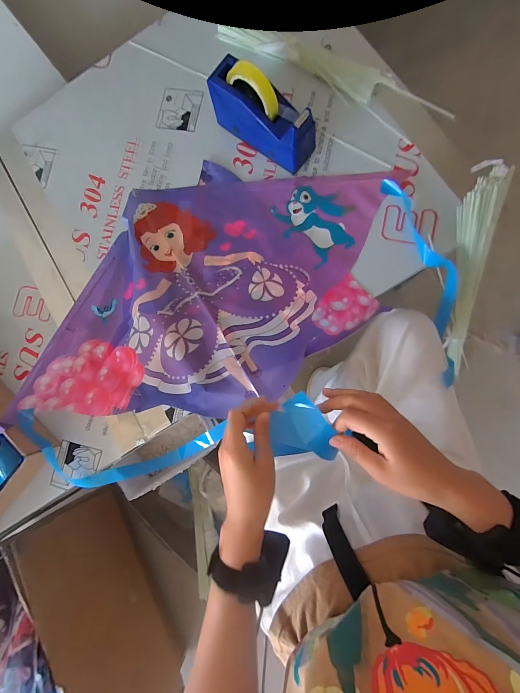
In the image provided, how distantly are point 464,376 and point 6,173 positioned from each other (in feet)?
4.44

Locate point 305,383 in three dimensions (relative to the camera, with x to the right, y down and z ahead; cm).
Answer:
(15.3, 12.5, 100.3)

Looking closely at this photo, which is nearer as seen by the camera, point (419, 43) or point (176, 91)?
point (176, 91)

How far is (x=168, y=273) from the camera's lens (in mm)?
600

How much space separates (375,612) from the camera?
245 mm

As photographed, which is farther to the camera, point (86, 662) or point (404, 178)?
point (86, 662)

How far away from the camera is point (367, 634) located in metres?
0.23

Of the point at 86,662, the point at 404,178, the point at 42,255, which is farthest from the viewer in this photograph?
the point at 86,662

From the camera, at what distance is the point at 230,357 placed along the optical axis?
567mm

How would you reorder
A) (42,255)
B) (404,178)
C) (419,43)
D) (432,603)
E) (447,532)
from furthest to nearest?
(419,43) → (42,255) → (404,178) → (447,532) → (432,603)

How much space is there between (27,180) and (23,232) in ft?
0.40

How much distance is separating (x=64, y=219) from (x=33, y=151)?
0.597 ft

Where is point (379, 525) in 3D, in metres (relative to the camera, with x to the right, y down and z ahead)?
(0.154, 0.230, 0.384)

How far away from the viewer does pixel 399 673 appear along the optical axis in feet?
0.68

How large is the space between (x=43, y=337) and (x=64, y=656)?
0.80 metres

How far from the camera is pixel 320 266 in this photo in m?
0.57

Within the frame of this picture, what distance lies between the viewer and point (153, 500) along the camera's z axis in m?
0.91

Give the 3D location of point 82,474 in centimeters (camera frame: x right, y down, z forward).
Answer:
(-35.4, 25.5, 59.5)

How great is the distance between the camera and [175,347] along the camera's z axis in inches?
22.64

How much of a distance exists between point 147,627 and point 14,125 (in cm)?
135.3

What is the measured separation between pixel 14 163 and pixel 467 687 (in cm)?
105.3

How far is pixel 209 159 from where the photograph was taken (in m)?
0.62
